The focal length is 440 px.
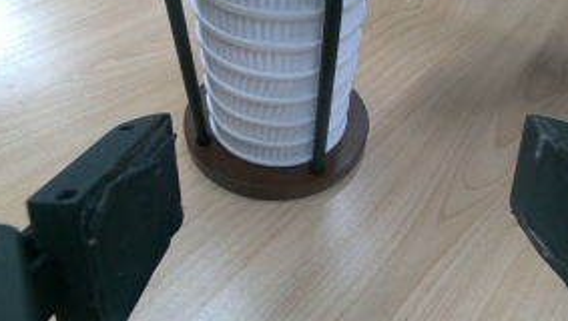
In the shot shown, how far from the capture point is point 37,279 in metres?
0.070

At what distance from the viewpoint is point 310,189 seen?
0.229 m

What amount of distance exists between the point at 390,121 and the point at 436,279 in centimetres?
10.7

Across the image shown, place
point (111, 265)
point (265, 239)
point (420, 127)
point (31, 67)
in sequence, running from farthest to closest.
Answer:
point (31, 67) > point (420, 127) > point (265, 239) > point (111, 265)

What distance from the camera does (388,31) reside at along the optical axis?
0.337 metres

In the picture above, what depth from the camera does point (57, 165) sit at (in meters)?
0.246

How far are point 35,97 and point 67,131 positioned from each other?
0.040 m

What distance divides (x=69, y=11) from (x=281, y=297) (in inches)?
11.02

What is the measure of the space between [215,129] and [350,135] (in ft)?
0.247

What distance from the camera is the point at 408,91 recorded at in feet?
0.957

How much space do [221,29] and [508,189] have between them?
17.9 cm

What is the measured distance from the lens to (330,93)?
0.189 metres

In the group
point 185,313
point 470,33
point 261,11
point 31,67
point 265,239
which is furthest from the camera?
point 470,33

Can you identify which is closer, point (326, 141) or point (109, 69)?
point (326, 141)

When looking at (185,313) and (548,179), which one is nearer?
(548,179)

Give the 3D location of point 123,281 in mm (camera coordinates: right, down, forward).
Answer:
(-29, 22, 83)

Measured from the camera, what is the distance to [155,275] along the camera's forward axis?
8.07 inches

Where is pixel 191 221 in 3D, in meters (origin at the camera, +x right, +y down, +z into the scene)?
(-0.045, 0.030, 0.224)

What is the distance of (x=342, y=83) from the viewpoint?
205 mm

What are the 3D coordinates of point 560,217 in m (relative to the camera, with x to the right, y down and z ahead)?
(0.055, 0.011, 0.082)

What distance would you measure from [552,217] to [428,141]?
0.182m

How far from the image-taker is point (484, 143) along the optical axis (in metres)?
0.261

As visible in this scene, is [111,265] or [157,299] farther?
[157,299]
